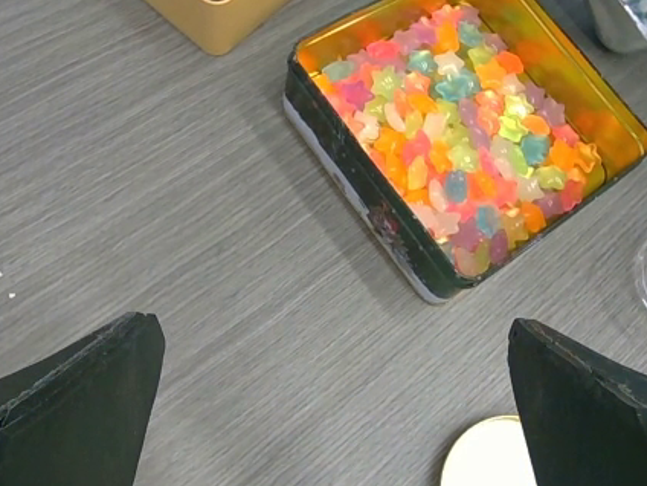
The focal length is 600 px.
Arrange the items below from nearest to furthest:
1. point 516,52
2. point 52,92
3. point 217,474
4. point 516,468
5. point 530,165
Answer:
point 217,474 < point 516,468 < point 52,92 < point 530,165 < point 516,52

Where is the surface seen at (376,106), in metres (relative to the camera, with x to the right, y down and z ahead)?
(0.034, -0.087, 0.385)

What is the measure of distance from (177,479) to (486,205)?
23.6 cm

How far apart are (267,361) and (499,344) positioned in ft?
0.46

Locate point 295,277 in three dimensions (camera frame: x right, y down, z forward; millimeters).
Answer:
(-16, 20, 353)

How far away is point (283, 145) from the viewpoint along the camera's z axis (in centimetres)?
38.0

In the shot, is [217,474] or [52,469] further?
[217,474]

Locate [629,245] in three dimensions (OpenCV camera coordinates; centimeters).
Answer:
(20.8, 0.2, 39.7)

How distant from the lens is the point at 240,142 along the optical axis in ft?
1.24

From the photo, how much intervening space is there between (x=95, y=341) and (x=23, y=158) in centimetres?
27.1

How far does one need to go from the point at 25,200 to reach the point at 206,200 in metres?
0.10

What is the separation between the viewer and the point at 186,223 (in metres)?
0.35

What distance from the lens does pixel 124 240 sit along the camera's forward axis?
1.131 ft

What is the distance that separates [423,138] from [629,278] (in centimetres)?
16.7

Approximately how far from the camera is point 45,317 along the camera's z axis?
324mm

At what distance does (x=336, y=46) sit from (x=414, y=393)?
0.714 ft

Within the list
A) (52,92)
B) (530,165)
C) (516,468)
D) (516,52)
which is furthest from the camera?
(516,52)

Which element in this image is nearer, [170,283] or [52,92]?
[170,283]

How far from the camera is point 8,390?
96mm

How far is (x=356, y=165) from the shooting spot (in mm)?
340

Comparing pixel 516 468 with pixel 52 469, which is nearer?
pixel 52 469

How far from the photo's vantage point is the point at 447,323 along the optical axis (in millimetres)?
359

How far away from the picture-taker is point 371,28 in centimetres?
38.8
